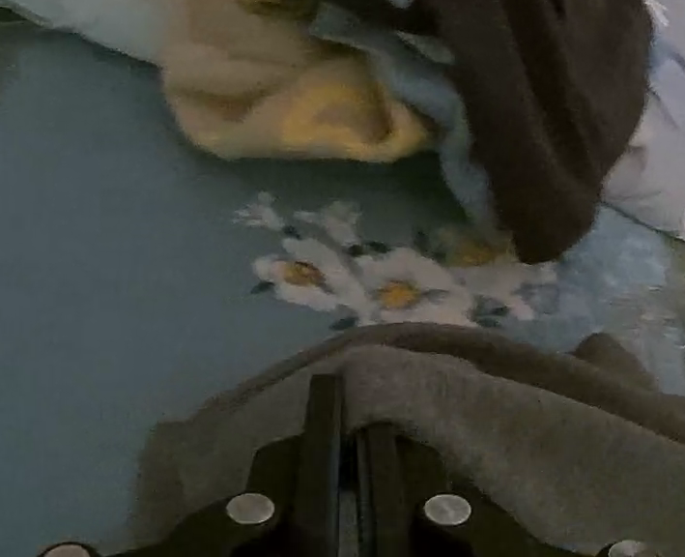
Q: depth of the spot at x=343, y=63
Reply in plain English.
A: Estimated at 14.6 inches.
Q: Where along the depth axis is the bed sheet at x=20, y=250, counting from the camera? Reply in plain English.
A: 12.1 inches from the camera.
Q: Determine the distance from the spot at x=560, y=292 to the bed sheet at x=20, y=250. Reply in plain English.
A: Approximately 14.8 inches.
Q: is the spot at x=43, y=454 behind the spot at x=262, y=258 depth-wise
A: No.
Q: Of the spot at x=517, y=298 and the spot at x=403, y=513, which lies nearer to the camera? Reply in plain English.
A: Looks like the spot at x=403, y=513.
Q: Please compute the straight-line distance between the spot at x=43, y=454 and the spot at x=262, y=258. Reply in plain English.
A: I'd say 6.9 inches.
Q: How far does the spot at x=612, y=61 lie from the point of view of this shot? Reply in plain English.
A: It's about 17.2 inches away.
